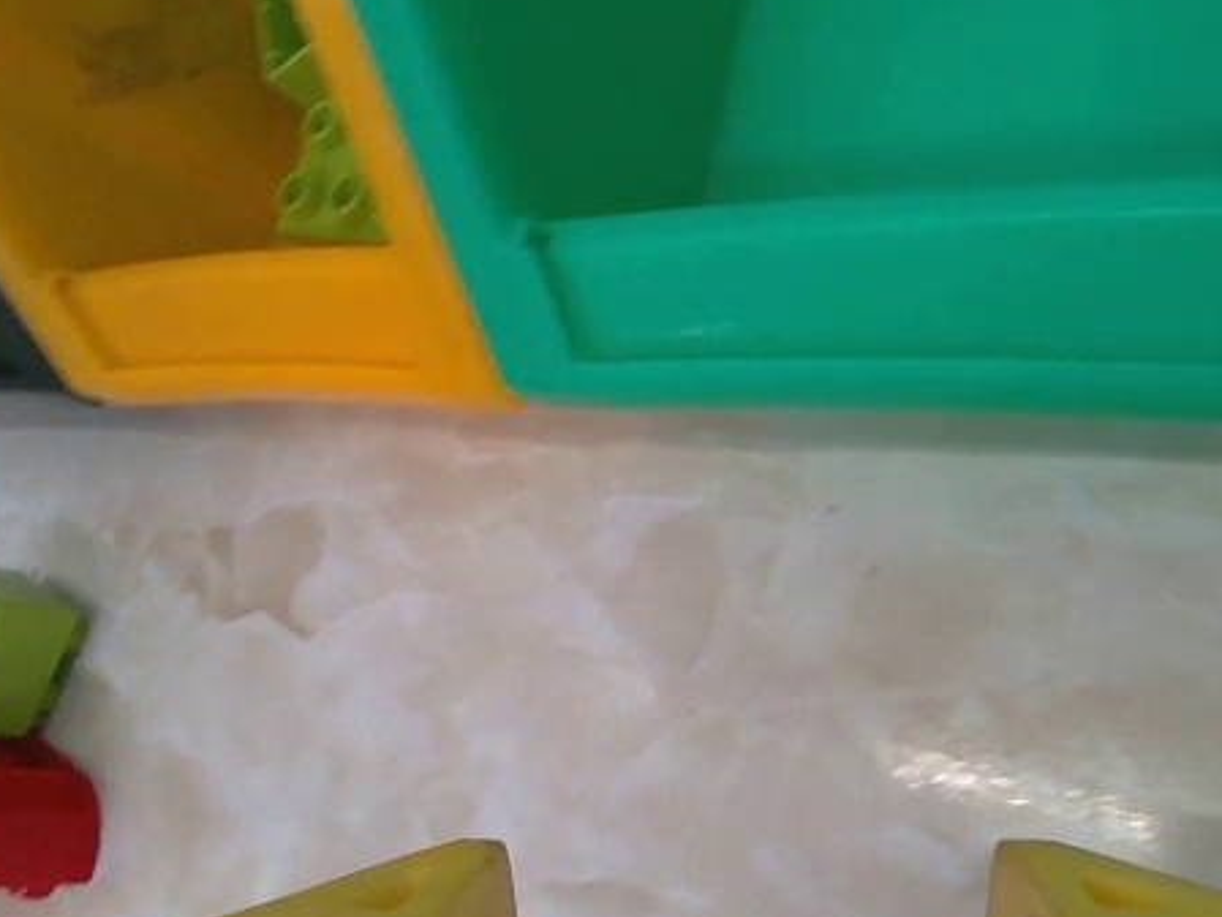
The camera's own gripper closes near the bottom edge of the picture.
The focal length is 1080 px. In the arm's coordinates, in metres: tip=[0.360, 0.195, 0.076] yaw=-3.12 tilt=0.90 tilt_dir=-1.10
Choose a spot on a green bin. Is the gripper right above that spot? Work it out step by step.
Green bin: pixel (964, 289)
Going straight down, the gripper lands at: (976, 882)
Error right in the image ~ 0.015 m
Error up in the image ~ 0.067 m
Image right, in the arm's axes = (cos(yaw), sin(yaw)) = (cos(-3.12), sin(-3.12)) = (-1.000, -0.022)
Image up, in the arm's axes = (-sin(yaw), cos(yaw)) = (0.022, -1.000)
Move = error right * image right + error up * image up = 0.015 * (-1.000, -0.022) + 0.067 * (0.022, -1.000) = (-0.014, -0.067) m
Target = tip + move = (0.360, 0.195) + (-0.014, -0.067) = (0.346, 0.128) m
Distance to move = sqrt((-0.014)**2 + (-0.067)**2) = 0.068 m
Lined up (within 0.02 m)? 0.068 >= 0.02, so no
